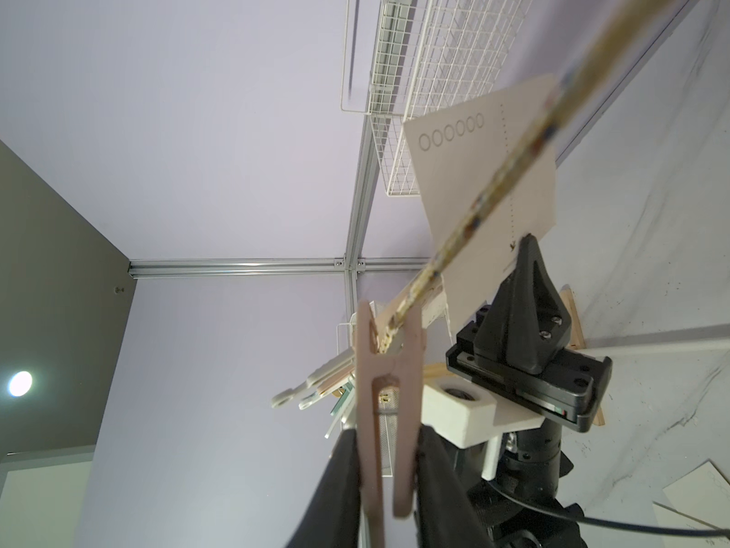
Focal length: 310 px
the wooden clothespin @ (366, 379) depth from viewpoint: 9.1 cm.
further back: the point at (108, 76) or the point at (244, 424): The point at (244, 424).
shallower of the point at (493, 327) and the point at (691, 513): The point at (493, 327).
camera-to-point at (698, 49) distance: 35.2 cm.
